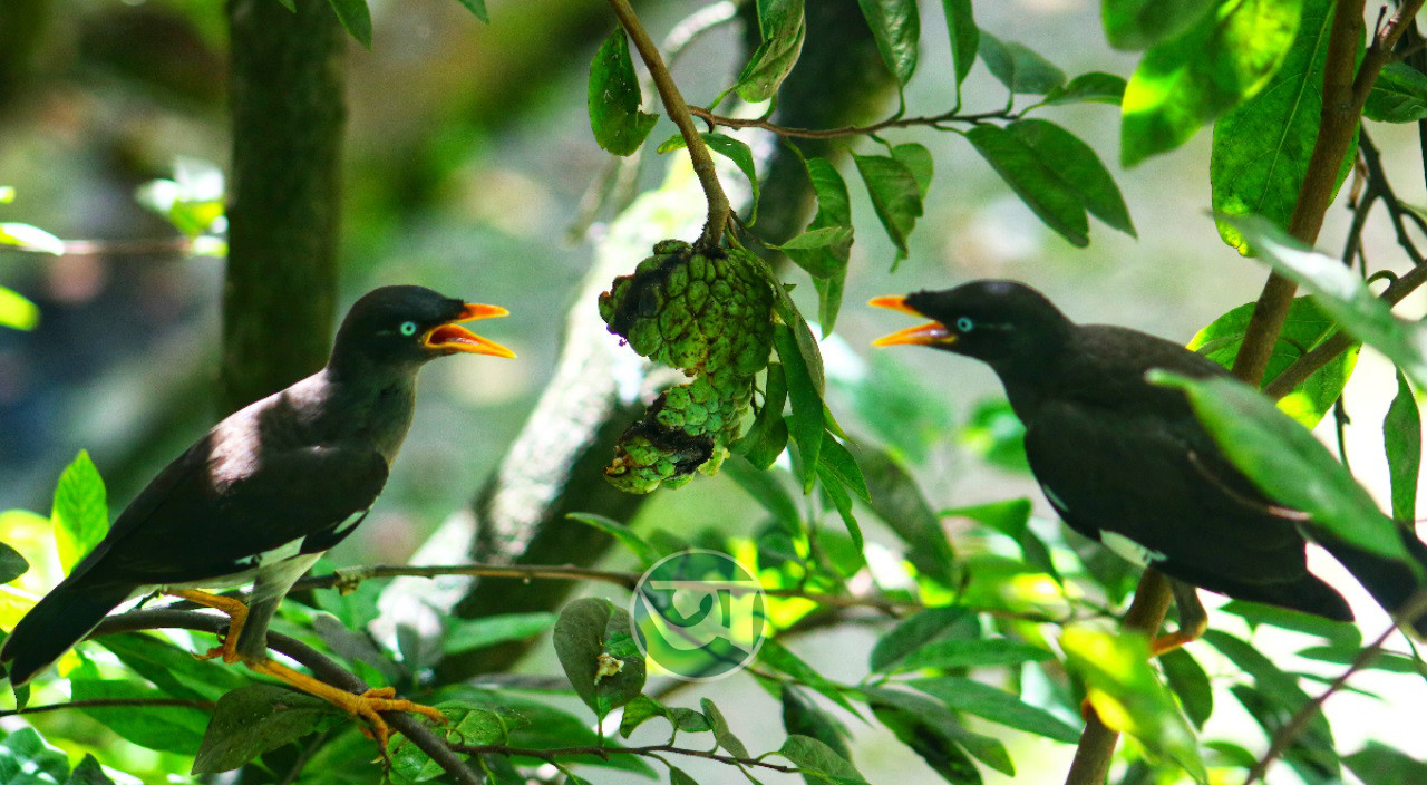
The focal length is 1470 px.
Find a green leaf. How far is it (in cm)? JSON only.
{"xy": [1288, 463], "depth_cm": 48.7}
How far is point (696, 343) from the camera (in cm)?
66.7
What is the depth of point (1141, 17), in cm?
51.1
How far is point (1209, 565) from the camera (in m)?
0.689
